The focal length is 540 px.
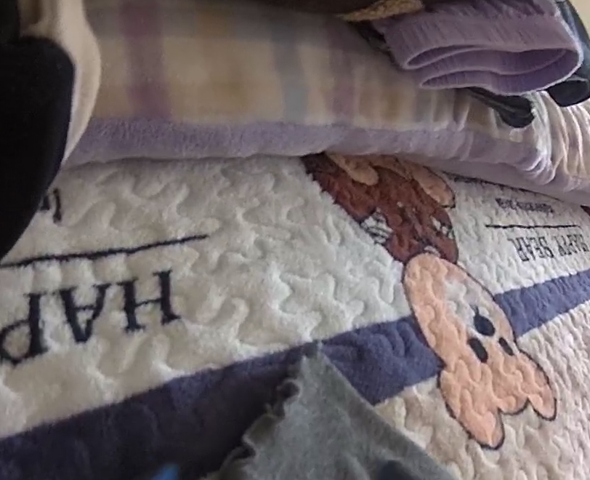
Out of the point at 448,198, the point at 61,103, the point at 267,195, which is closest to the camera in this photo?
the point at 61,103

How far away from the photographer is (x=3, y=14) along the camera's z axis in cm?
10.7

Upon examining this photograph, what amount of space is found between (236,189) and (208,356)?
3.88 inches

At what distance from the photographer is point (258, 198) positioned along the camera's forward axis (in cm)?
26.7

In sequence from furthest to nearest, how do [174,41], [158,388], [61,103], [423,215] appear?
1. [423,215]
2. [174,41]
3. [158,388]
4. [61,103]

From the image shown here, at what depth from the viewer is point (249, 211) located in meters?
0.26

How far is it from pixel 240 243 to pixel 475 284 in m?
0.19

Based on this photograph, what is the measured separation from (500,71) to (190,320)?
0.695ft

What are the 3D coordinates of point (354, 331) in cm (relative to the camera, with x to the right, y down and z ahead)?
(2.7, 4.1, 24.1)

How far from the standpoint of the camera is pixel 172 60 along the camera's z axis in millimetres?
209

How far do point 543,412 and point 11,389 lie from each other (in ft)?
0.96

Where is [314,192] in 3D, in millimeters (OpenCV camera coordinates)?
(11, -26, 299)

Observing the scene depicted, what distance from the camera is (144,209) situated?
0.734 ft

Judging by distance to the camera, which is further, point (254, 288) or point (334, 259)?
point (334, 259)

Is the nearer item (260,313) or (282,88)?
(260,313)

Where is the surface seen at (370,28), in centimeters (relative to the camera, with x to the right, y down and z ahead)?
(3.9, -11.3, 26.9)

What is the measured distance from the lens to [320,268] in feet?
0.84

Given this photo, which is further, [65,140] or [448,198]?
[448,198]

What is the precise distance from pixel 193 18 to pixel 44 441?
173 mm

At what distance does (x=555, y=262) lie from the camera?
508 mm

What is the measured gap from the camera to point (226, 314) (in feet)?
0.68

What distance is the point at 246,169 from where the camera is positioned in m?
0.28

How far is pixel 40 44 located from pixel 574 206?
0.74m
